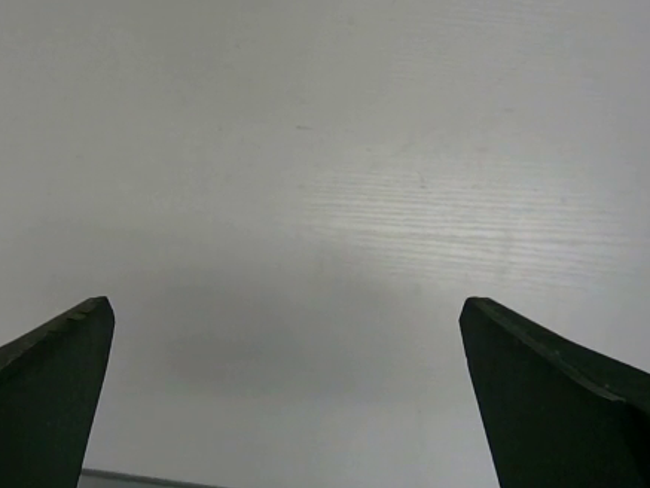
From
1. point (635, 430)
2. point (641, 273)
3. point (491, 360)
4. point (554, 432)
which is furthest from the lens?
point (641, 273)

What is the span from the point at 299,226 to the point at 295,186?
1.18 inches

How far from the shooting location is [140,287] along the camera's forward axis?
1.438 feet

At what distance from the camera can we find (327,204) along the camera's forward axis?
433mm

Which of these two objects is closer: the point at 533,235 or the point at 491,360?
the point at 491,360

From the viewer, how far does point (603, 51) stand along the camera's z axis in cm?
42.7

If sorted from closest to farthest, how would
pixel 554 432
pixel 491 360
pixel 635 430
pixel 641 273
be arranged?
pixel 635 430, pixel 554 432, pixel 491 360, pixel 641 273

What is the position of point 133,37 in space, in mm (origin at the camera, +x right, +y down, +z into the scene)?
(-150, -161, 441)

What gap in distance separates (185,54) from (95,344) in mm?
351

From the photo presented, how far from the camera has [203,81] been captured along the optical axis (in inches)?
17.25

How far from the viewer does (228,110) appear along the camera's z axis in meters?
0.437

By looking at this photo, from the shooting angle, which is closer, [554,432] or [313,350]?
[554,432]

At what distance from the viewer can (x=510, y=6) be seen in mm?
430

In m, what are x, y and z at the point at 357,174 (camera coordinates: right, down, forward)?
(0.024, -0.051, 0.433)

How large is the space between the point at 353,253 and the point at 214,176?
11.9 cm

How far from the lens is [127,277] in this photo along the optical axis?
17.28 inches

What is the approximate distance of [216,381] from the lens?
436mm

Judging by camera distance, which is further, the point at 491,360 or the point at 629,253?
the point at 629,253

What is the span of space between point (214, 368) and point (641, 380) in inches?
14.76

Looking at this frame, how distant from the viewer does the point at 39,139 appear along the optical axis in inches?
17.44

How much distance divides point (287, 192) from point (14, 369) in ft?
1.129

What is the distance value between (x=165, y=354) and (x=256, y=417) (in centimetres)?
8.2

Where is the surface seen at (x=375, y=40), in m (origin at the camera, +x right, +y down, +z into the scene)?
(0.038, -0.152, 0.433)
